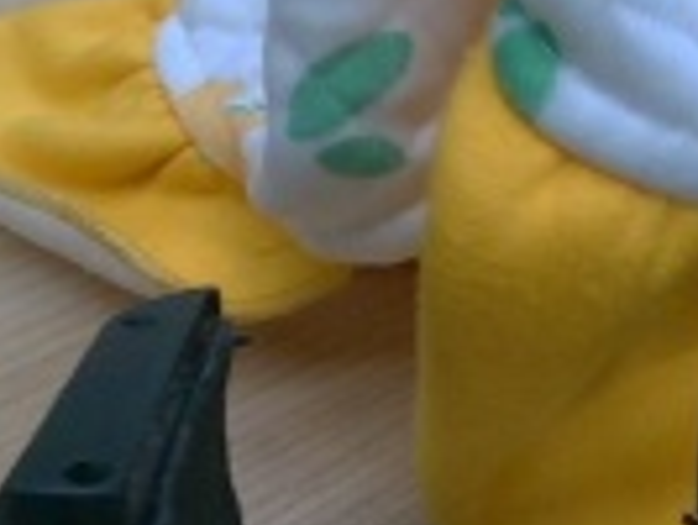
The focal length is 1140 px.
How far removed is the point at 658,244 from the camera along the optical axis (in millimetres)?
86

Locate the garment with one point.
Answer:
[553,448]

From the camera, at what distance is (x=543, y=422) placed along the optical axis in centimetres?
10.9

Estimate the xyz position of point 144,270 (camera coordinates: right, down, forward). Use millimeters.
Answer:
(-26, 1, 143)

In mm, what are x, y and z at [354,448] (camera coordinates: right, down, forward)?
(1, 24, 144)

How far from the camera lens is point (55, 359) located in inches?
5.95

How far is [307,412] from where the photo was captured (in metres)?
0.148

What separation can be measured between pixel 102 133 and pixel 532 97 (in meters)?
0.077

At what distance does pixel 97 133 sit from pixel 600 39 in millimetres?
86

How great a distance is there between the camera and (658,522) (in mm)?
123

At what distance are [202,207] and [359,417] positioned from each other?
0.034 meters

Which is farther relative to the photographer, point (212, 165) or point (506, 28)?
point (212, 165)

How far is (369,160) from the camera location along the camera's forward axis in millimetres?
118

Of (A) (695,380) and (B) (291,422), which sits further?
(B) (291,422)

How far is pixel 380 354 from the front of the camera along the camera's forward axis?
0.153 m

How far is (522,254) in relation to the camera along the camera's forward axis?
96 mm

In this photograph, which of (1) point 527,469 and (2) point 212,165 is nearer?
(1) point 527,469
